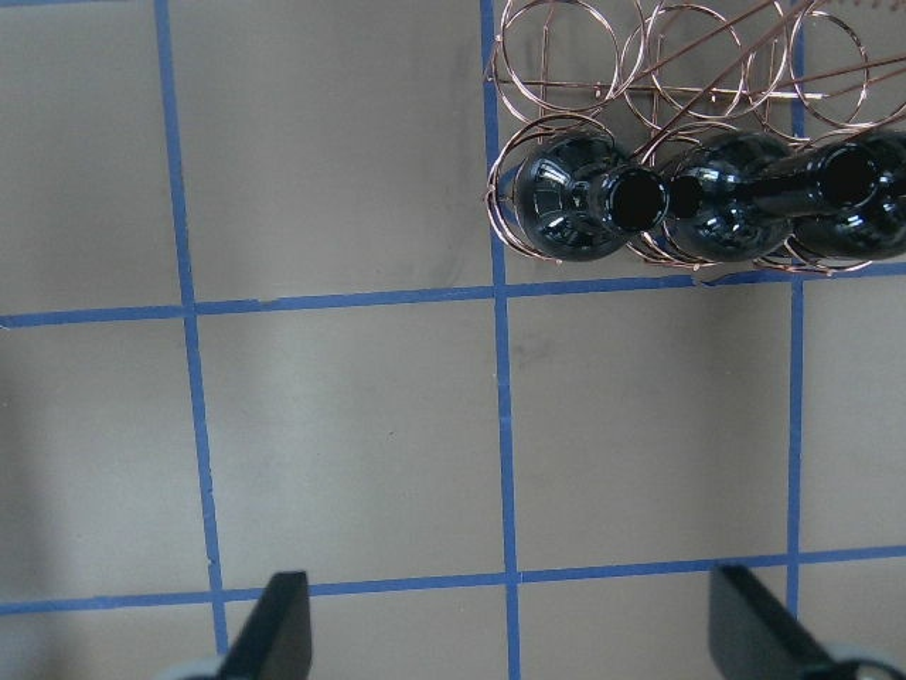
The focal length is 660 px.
- What's the distance to the bottle at pixel column 583, row 201 from the camera position?
A. 0.163 m
B. 0.575 m
C. 0.306 m
- C.
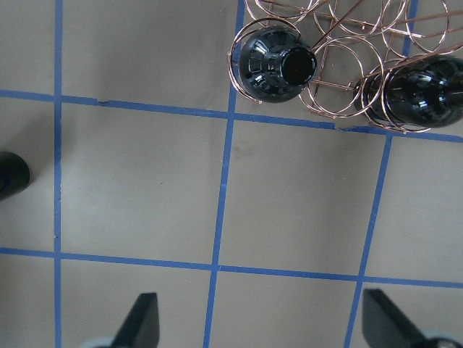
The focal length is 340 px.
- What's the distance to the bottle at pixel column 277, row 65 from the camera position?
A. 0.478 m
B. 0.336 m
C. 0.236 m
D. 0.166 m
- C.
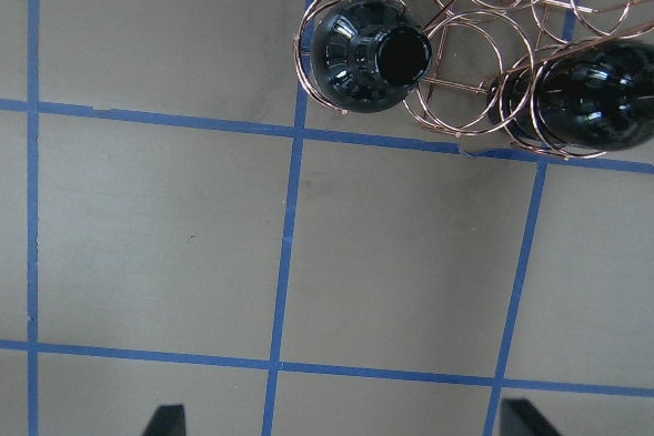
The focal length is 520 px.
- What's the distance to the bottle at pixel column 371, row 53 from the camera position?
A. 0.450 m
B. 0.233 m
- B.
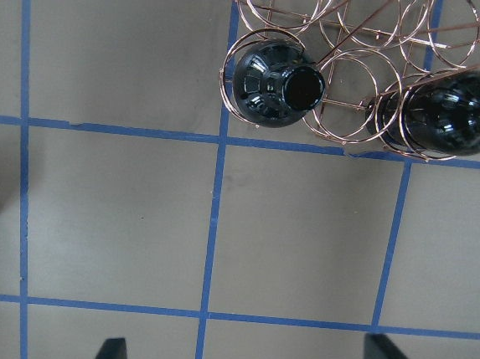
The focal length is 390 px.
- What's the distance to the bottle at pixel column 277, row 84 from the camera position?
A. 0.239 m
B. 0.136 m
C. 0.077 m
- A.
